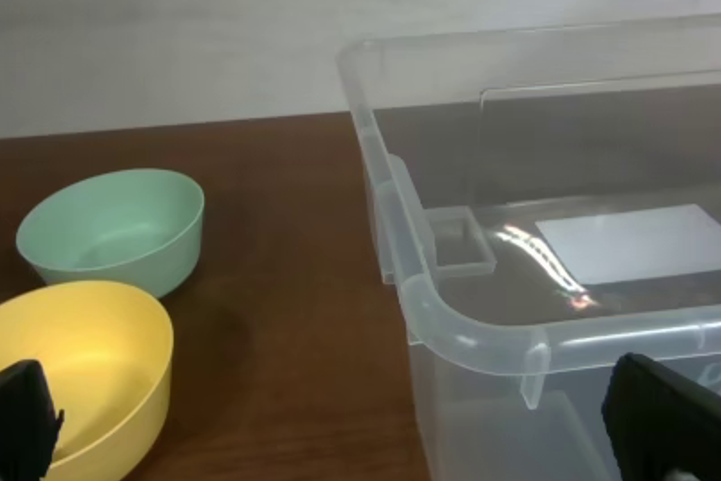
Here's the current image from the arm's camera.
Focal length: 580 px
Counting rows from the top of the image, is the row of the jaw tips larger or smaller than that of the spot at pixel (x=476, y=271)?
Larger

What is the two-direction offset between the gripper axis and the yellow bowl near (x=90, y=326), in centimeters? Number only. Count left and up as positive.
13.5, -13.7

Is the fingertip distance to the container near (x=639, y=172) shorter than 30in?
Yep

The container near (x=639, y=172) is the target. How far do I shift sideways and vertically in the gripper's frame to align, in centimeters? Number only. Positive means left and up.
-22.8, -11.2

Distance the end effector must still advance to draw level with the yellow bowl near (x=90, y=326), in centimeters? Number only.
17.9

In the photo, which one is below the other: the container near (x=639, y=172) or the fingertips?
The fingertips

